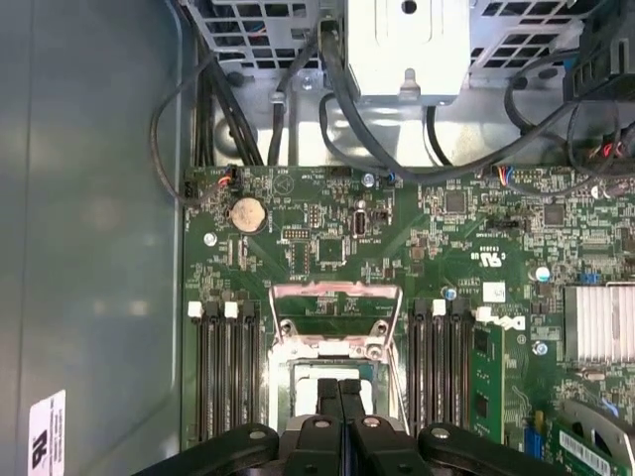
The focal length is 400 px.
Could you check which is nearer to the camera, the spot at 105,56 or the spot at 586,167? the spot at 105,56
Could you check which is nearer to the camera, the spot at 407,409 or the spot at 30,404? the spot at 30,404
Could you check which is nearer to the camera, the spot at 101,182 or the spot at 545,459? the spot at 101,182
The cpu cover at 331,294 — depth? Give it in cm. 23.3 centimetres
